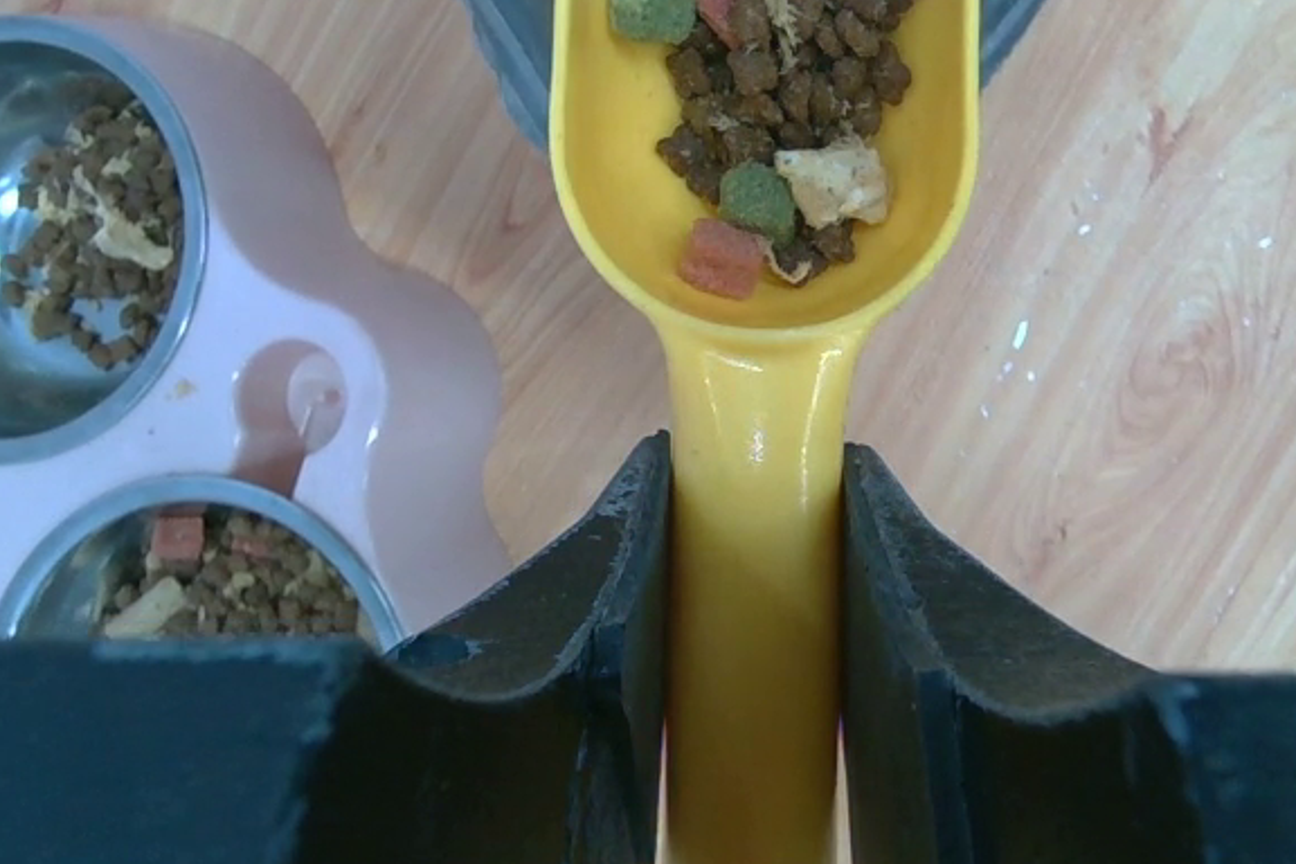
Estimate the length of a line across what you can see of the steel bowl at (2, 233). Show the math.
Actual size ~ 13.4 cm
Opposite edges: (2, 19), (2, 462)
Apparent size = 462 - 19 = 443 px
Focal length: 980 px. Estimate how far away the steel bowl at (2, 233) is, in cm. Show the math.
Depth = focal length * actual size / apparent size = 980 * 13.4 / 443 = 29.6 cm
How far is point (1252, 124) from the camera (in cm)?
30.0
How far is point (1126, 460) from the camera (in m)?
0.300
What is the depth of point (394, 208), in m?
0.329
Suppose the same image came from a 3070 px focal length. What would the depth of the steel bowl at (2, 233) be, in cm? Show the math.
Depth = focal length * actual size / apparent size = 3070 * 13.4 / 443 = 92.9 cm
